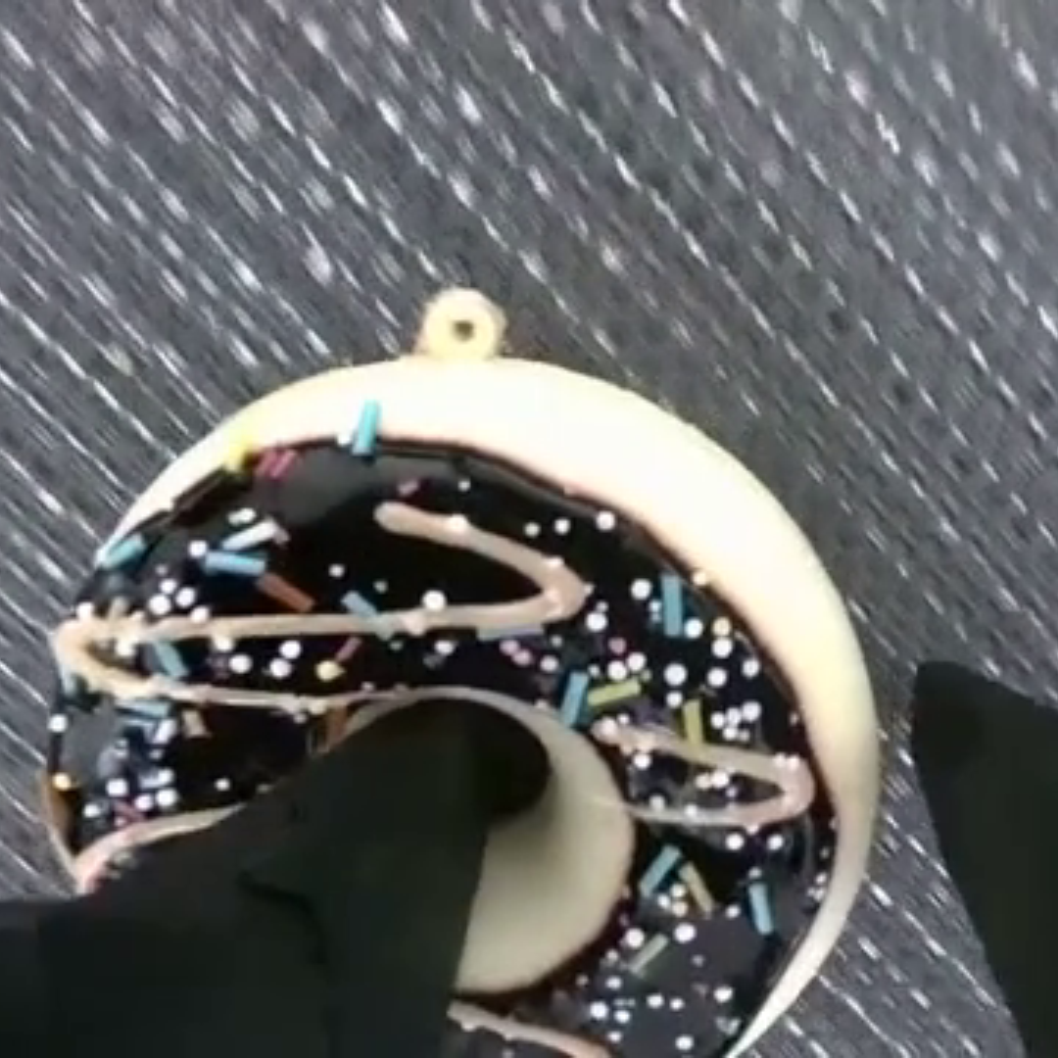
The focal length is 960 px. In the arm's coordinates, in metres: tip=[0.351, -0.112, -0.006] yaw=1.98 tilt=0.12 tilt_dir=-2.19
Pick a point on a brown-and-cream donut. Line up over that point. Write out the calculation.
Brown-and-cream donut: at (527, 706)
Where the gripper would land: (712, 699)
Offset right in the picture: about -0.018 m
Offset up in the picture: about 0.009 m
Picture right, in the arm's axes = (cos(yaw), sin(yaw)) = (cos(1.98), sin(1.98)) = (-0.398, 0.917)
Picture up, in the arm's axes = (-sin(yaw), cos(yaw)) = (-0.917, -0.398)
Move = offset right * picture right + offset up * picture up = -0.018 * (-0.398, 0.917) + 0.009 * (-0.917, -0.398) = (-0.001, -0.020) m
New position = tip + move = (0.351, -0.112) + (-0.001, -0.020) = (0.350, -0.132) m
Distance to move = sqrt((-0.001)^2 + (-0.020)^2) = 0.02002 m
Lined up before moving (within 0.02 m)? 0.02002 >= 0.02, so no
